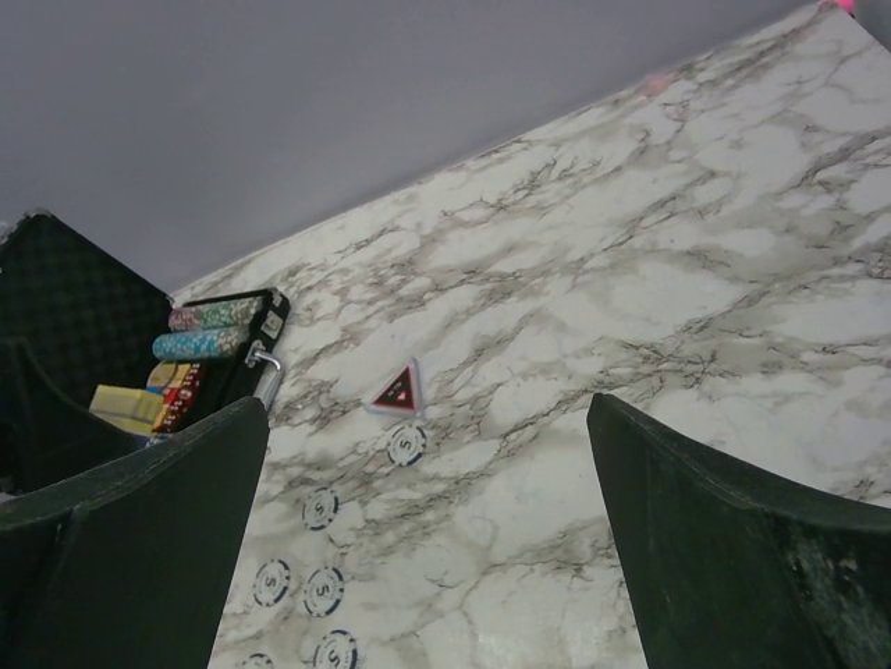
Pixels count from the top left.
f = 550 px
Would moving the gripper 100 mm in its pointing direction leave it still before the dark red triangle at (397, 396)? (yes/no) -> Yes.
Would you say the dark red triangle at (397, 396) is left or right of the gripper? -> Left.
